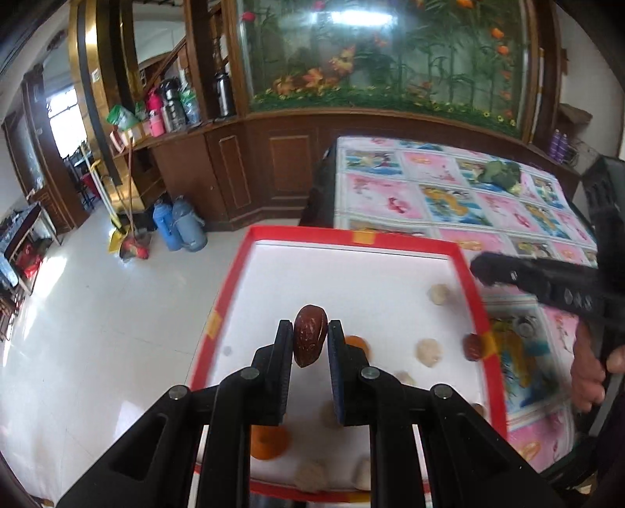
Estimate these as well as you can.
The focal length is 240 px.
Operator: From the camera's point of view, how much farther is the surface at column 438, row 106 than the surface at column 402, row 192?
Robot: It's 60.1 cm farther away.
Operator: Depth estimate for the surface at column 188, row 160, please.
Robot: It's roughly 120.5 cm from the lens.
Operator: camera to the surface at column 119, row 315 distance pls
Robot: Looks like 115.2 cm.
